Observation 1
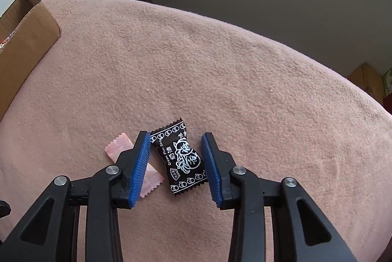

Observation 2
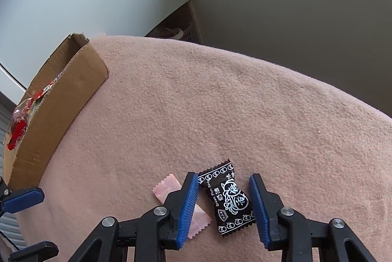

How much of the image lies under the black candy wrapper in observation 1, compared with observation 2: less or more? more
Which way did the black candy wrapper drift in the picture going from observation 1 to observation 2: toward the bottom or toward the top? toward the bottom
